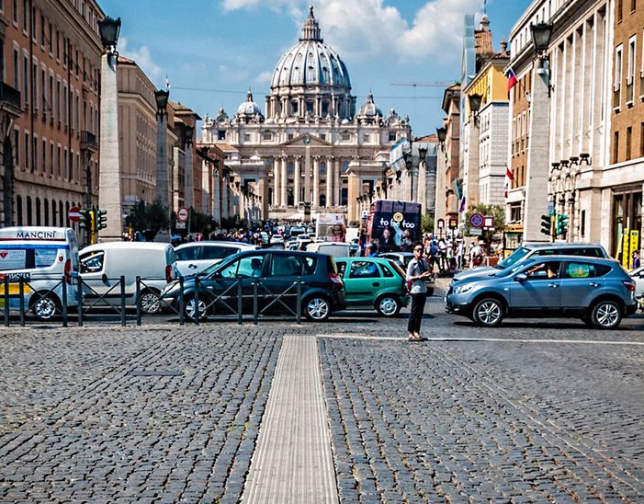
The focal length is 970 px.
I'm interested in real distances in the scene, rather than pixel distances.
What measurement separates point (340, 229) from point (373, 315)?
57.6 meters

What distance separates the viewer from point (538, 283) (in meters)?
19.1

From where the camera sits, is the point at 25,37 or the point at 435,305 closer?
the point at 435,305

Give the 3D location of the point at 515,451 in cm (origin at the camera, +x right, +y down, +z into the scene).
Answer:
(152, 156, 760)

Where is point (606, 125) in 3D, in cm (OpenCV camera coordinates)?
(1202, -533, 4112)

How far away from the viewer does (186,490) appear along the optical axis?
6.33m

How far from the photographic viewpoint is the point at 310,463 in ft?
23.2

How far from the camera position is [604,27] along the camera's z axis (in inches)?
1700

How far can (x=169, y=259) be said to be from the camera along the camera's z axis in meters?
22.5

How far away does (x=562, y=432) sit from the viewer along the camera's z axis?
833cm

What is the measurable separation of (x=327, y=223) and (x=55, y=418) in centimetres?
6935

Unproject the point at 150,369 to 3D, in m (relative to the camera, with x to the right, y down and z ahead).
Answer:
(-2.13, 1.45, 11.99)

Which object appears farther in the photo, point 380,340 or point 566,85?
point 566,85

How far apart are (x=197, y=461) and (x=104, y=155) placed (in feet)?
93.6

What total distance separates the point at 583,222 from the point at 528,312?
25.7 metres

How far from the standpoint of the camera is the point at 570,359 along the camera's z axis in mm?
13757

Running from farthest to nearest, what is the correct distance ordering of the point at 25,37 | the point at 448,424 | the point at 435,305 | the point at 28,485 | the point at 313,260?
the point at 25,37, the point at 435,305, the point at 313,260, the point at 448,424, the point at 28,485

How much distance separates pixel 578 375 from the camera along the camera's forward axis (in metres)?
12.0

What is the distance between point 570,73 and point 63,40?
2809cm

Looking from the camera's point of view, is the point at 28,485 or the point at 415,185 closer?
the point at 28,485

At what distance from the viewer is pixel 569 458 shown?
7356 millimetres

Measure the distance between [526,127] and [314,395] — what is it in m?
51.6

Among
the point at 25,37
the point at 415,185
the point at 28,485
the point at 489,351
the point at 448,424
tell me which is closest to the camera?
the point at 28,485
